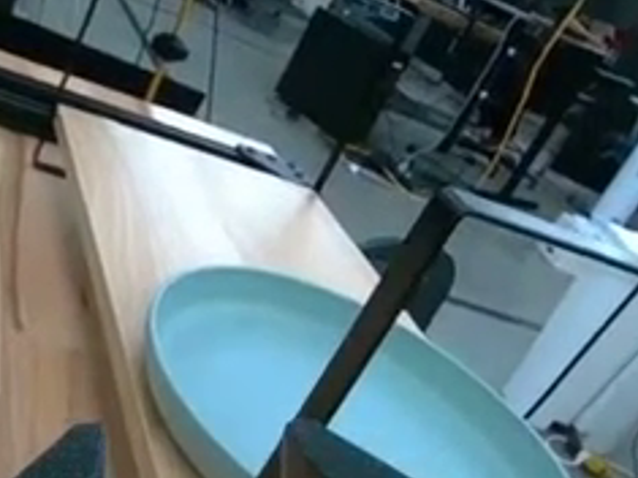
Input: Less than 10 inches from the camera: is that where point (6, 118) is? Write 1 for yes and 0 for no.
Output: 0
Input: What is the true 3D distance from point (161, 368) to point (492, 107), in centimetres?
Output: About 393.8 centimetres.
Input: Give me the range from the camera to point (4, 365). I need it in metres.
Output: About 0.361 metres.
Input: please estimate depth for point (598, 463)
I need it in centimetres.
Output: About 273.5 centimetres.
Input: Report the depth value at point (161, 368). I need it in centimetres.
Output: About 30.8 centimetres.
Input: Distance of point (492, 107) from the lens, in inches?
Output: About 162.3 inches.
